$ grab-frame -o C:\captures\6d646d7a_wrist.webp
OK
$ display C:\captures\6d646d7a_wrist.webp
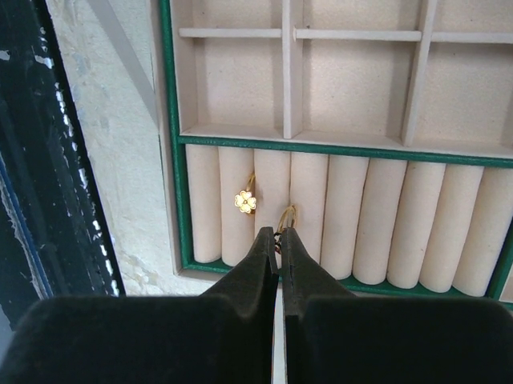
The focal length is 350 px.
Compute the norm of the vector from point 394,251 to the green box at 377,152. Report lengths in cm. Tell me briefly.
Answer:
~4.9 centimeters
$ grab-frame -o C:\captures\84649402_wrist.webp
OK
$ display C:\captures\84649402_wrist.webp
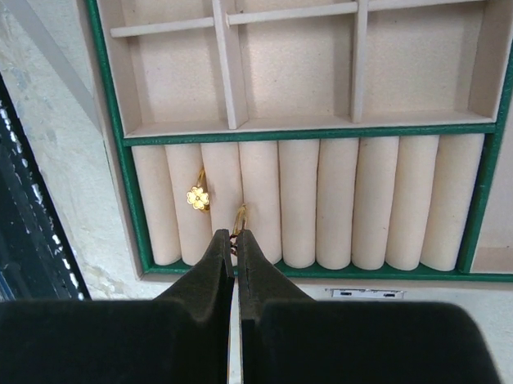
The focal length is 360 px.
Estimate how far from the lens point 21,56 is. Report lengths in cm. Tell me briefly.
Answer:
Roughly 19.7 centimeters from the viewpoint.
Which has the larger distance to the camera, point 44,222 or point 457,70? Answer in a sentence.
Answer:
Point 44,222, it's more distant.
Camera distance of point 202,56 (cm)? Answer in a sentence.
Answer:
It's 15.0 centimeters away.
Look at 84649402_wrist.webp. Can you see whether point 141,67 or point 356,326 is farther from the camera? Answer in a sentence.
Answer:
Point 141,67 is the more distant one.
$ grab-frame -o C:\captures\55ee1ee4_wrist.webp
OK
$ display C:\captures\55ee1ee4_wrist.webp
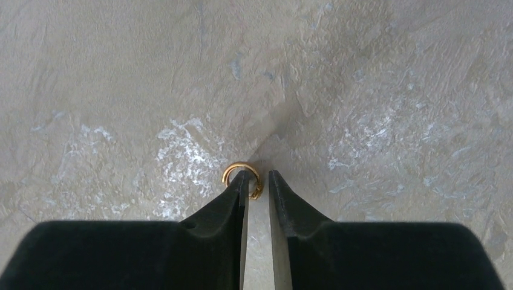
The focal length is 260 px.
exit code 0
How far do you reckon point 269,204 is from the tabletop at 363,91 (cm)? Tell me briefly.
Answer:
roughly 8.2 centimeters
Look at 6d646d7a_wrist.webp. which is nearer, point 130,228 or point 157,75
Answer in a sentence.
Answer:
Point 157,75 is closest.
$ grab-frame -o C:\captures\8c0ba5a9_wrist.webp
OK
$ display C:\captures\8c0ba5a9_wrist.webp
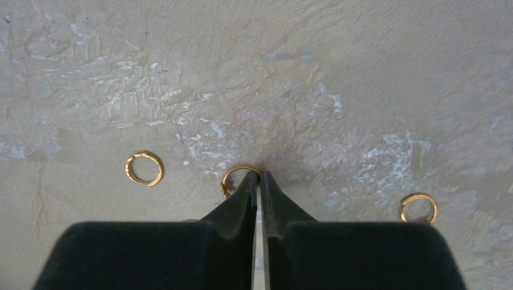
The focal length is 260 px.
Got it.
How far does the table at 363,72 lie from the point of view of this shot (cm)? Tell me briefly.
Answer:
Somewhere near 13.2 centimeters.
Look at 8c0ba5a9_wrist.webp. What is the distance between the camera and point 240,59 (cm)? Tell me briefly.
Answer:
Approximately 13.1 centimeters.
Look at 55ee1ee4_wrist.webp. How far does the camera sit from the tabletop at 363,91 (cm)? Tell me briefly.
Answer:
Depth: 13.7 centimeters.
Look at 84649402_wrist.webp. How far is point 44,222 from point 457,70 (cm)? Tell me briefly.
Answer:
Estimated: 25.4 centimeters.
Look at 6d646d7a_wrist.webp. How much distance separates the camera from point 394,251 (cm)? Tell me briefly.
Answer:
Roughly 15.4 centimeters from the viewpoint.
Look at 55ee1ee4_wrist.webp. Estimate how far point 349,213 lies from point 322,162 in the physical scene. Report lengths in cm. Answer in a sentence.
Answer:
That's roughly 3.6 centimeters.
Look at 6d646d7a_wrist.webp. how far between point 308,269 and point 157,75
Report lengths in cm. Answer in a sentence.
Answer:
It's about 9.8 centimeters.
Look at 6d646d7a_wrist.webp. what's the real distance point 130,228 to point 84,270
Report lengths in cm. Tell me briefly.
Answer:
Looks like 5.7 centimeters.
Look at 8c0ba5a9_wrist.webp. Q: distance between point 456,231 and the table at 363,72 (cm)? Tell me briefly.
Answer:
Close to 11.9 centimeters.
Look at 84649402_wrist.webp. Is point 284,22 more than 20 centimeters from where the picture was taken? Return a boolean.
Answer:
false
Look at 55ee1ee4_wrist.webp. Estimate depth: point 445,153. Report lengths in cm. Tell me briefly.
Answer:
14.3 centimeters or so.
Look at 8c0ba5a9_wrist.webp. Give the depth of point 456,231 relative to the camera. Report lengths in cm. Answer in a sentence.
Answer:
That's 16.4 centimeters.
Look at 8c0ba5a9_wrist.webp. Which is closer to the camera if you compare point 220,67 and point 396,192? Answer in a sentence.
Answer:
The closer one is point 220,67.
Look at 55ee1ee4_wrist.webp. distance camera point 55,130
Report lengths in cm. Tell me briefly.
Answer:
Roughly 15.6 centimeters.
